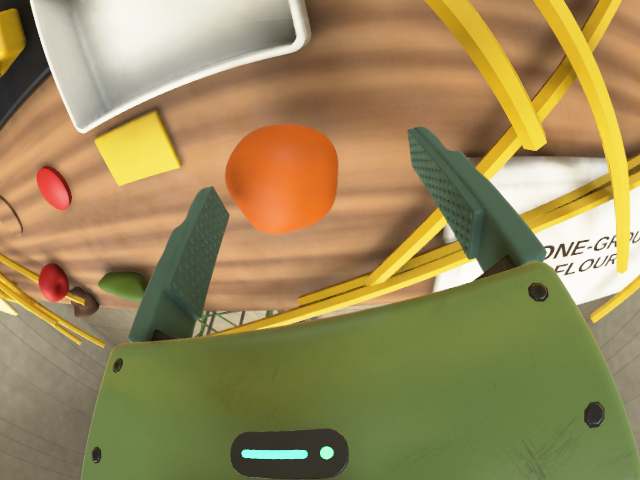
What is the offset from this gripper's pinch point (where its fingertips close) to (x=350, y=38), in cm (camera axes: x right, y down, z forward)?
(2.6, -10.9, 2.2)

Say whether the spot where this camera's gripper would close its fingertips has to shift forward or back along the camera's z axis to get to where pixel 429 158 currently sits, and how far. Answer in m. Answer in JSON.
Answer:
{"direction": "back", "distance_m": 0.036}

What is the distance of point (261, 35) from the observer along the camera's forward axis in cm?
16.0

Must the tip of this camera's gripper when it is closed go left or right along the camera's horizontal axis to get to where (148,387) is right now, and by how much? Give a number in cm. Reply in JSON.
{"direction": "left", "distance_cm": 3.3}

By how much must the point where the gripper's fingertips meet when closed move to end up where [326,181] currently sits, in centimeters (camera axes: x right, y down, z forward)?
(0.8, 0.2, 1.3)

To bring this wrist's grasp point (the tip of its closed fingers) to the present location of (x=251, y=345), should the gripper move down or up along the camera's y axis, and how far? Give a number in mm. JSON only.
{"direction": "down", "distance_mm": 54}

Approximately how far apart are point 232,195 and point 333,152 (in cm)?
6.5

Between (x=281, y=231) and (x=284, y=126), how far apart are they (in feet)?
0.200

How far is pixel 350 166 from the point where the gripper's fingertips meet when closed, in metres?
0.106

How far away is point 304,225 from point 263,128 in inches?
2.45

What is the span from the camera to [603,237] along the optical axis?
24.5 cm

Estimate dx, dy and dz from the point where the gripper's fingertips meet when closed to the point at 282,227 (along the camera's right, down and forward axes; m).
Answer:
(-0.017, 0.027, 0.019)

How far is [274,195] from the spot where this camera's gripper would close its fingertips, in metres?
0.022

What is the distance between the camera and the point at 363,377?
4.0 centimetres

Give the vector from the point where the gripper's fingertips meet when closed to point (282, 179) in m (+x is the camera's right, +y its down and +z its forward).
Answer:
(-0.014, 0.004, -0.002)

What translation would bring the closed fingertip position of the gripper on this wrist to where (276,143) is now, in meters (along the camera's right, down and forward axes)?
(-0.017, -0.014, -0.006)

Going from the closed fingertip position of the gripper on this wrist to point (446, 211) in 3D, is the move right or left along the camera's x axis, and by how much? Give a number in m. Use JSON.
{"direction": "right", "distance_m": 0.053}

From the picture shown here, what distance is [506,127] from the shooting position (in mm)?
197

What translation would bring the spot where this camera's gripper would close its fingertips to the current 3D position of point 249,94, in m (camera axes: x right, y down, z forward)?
(-0.051, -0.080, 0.055)

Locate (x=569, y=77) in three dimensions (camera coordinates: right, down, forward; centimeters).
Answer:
(18.0, -11.7, 12.2)
